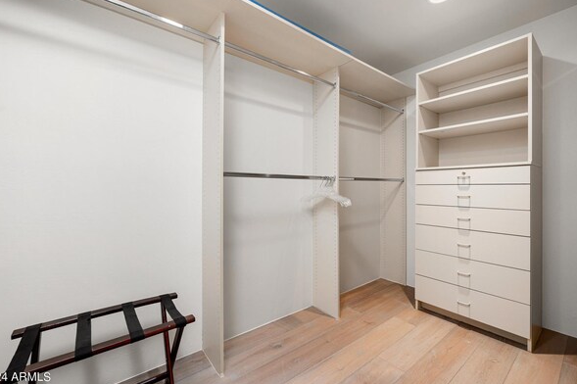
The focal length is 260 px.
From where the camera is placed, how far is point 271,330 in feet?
6.36

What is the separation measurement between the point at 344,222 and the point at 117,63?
213 centimetres

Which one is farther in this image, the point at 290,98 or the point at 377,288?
the point at 377,288

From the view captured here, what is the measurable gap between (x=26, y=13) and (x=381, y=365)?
2533mm

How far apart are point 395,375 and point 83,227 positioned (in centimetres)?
182

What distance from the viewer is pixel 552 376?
4.71 ft

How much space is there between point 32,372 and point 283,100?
198 centimetres

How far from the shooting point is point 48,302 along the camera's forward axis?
1.25 metres

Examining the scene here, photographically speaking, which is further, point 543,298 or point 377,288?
point 377,288

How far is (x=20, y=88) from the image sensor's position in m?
1.18

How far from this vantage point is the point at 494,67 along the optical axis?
2025mm

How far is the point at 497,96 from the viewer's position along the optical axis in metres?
1.99

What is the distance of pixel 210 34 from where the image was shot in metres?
1.60

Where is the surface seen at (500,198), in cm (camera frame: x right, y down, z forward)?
(141, 4, 172)

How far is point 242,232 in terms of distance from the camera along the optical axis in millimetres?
1889

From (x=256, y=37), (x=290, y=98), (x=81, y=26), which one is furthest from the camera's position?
(x=290, y=98)

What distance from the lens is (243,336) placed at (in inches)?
73.6

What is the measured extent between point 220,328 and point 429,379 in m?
1.17

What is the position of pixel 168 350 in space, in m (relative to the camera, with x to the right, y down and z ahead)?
(-0.57, 0.75, 1.28)

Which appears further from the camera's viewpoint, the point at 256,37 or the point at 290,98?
the point at 290,98

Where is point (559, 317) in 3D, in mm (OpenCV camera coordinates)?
(1953, 904, 1864)

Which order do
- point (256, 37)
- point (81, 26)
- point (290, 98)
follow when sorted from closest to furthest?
point (81, 26), point (256, 37), point (290, 98)

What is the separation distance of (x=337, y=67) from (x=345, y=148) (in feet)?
2.62
